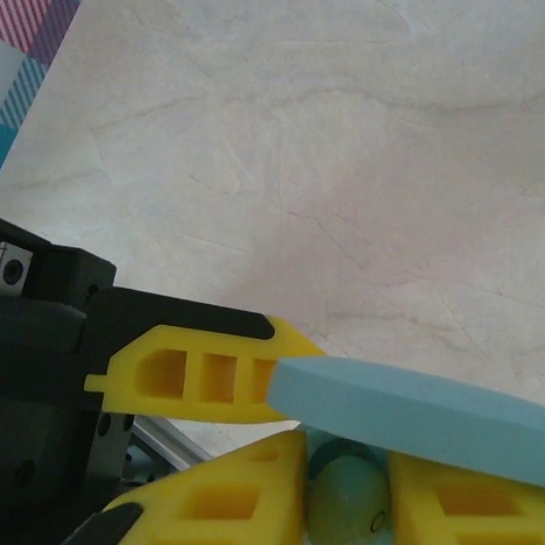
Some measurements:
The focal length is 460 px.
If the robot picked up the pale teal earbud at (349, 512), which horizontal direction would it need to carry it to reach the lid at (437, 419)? right
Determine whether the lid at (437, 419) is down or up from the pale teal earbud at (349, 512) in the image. up
